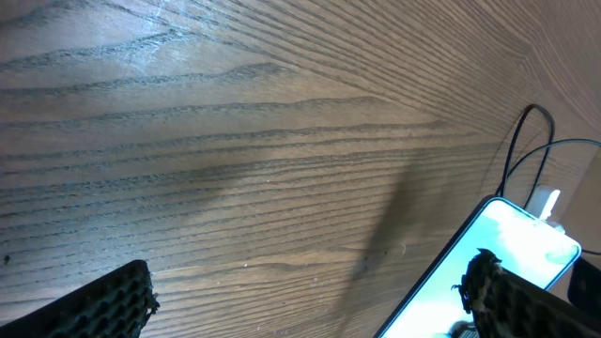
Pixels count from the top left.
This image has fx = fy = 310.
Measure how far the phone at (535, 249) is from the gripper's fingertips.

approx. 8.3 inches

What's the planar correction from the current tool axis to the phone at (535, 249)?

6.7 inches right, 3.0 inches down

